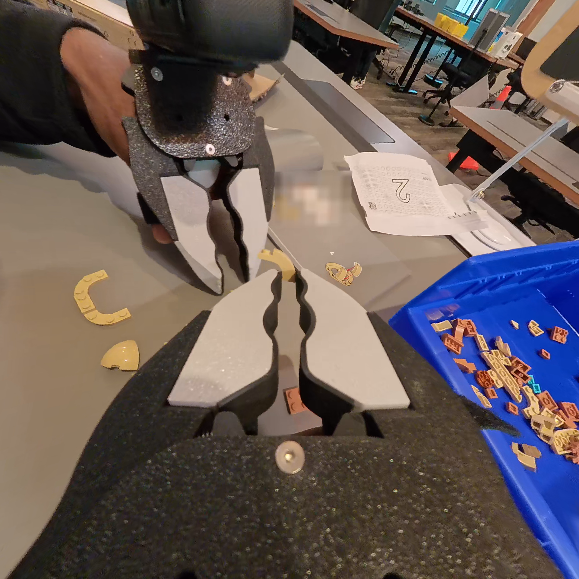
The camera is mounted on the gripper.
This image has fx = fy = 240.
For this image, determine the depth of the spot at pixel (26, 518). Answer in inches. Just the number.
4.6
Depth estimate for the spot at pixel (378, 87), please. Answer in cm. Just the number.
372.5
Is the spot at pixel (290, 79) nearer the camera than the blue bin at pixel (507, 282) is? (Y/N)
N
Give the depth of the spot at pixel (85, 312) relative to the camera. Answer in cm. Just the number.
16.9
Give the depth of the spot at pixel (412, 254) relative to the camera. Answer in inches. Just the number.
12.1
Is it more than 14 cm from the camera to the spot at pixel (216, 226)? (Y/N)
Y
